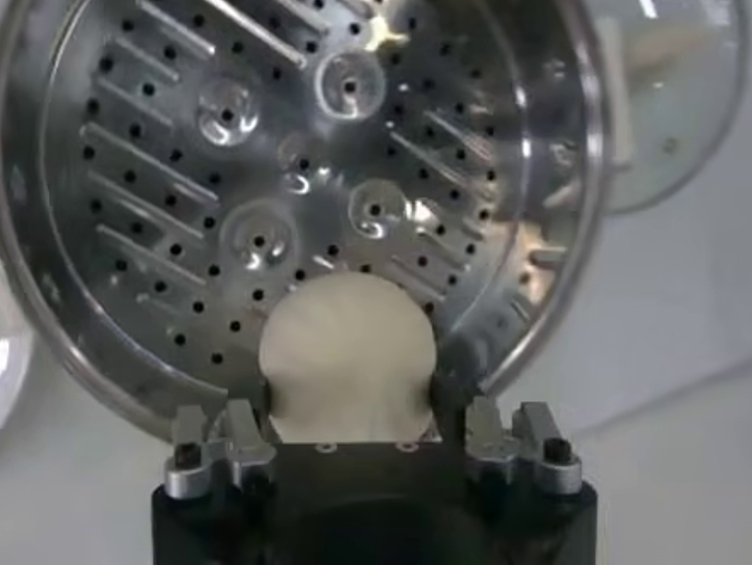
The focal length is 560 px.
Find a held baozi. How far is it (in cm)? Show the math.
Pixel: (346, 356)
Opposite edges: (259, 358), (434, 358)
Apparent span = 434 - 259 = 175 px
True span ≈ 7.4 cm
Distance = focal length × true span / apparent span = 560 × 7.4 / 175 = 23.7 cm
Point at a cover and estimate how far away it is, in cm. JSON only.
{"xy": [666, 57], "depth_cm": 46.0}
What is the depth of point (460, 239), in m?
0.355
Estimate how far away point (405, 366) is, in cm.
23.4
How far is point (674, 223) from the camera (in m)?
0.553
